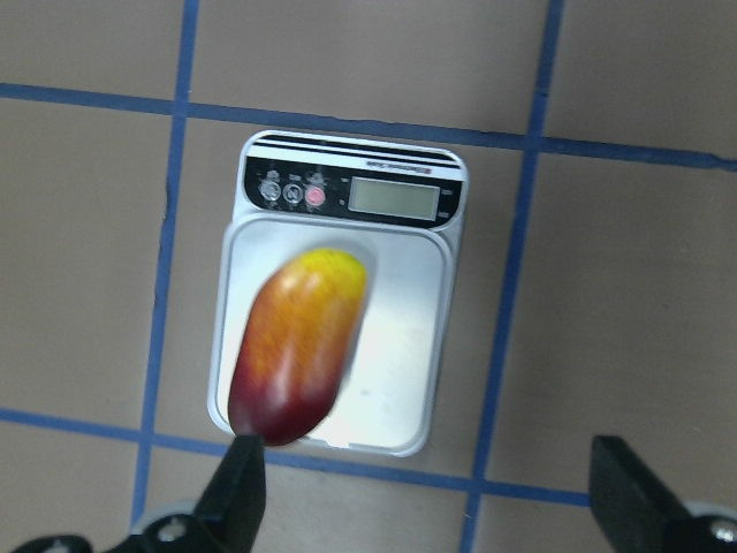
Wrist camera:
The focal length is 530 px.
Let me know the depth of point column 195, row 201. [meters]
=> ~0.367 meters
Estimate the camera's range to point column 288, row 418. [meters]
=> ~0.284 meters
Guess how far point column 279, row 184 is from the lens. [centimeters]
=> ~34.3 centimeters
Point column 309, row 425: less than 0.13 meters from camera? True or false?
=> False
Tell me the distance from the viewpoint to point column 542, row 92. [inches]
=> ~13.8 inches
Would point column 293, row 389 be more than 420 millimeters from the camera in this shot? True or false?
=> False
